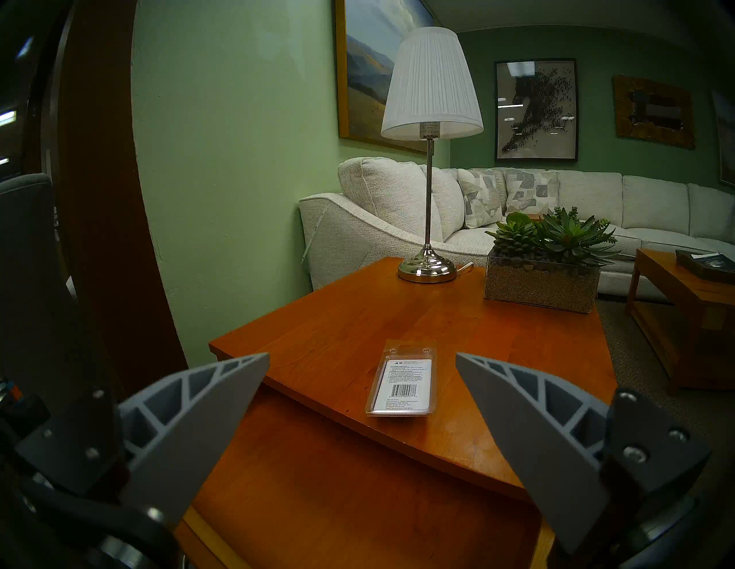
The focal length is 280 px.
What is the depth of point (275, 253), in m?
1.025
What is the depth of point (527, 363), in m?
0.352
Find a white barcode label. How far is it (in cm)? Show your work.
Pixel: (404, 392)
Endpoints: (379, 386), (430, 387)
Apparent size = sqrt((430 - 379)^2 + (387 - 386)^2) = 51 px
Real size ≈ 5.7 cm
Depth = focal length * real size / apparent size = 280 * 5.7 / 51 = 31.3 cm
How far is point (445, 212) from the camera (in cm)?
167.7
